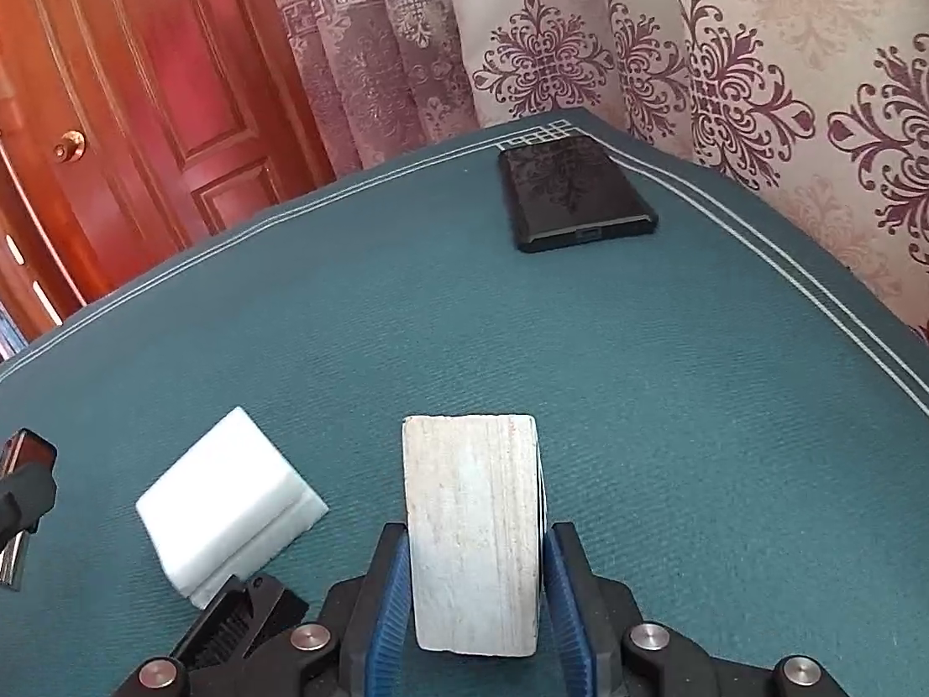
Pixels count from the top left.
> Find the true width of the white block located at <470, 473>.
Roughly 0.030 metres.
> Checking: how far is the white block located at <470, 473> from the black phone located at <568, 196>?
approx 0.229 metres
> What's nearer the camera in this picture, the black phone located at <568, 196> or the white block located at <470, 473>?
It's the white block.
